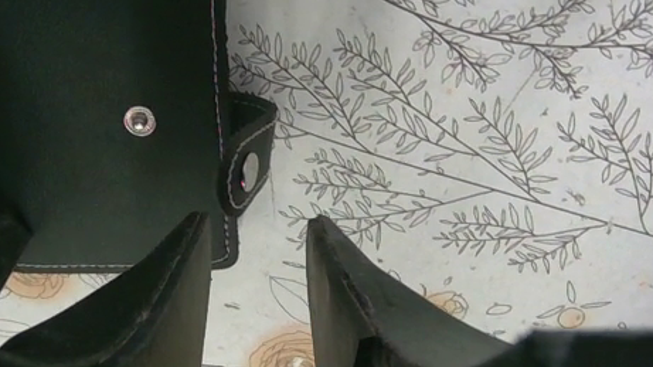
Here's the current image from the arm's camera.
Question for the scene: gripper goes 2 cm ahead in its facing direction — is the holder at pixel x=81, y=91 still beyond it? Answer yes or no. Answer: Yes.
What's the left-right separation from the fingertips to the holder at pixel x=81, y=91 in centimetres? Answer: 4.8 cm to the left.
